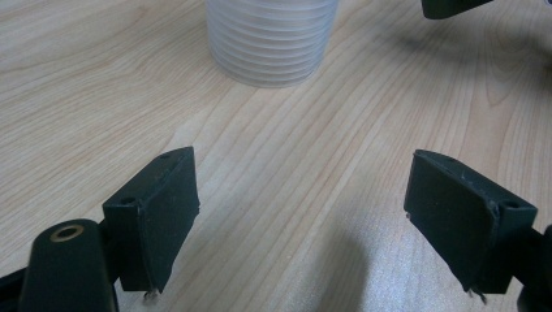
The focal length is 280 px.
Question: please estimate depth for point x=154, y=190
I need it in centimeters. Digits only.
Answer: 6.8

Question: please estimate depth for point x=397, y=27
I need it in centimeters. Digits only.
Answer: 21.3

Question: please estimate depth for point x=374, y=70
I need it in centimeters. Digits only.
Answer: 17.8

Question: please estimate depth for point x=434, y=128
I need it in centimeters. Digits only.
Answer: 15.5

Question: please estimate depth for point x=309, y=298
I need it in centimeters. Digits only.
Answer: 9.8

